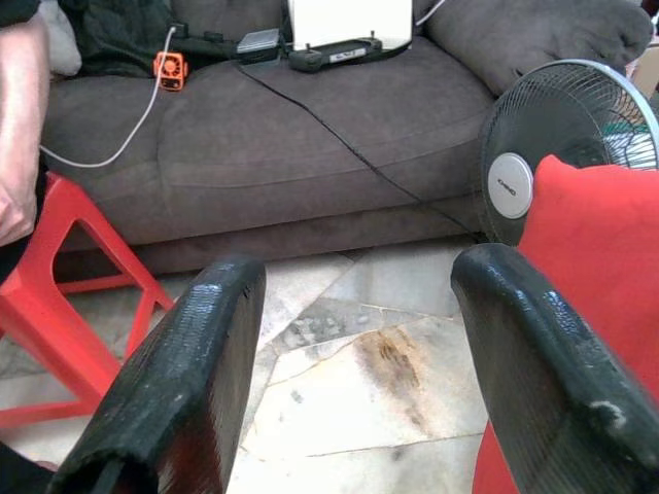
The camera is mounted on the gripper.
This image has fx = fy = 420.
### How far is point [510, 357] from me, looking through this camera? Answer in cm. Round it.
About 7 centimeters

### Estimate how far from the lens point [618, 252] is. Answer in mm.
About 307 millimeters

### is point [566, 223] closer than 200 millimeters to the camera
No

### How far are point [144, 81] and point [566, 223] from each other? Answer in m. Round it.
About 0.94 meters

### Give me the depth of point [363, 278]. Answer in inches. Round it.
About 41 inches

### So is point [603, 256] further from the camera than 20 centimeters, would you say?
Yes

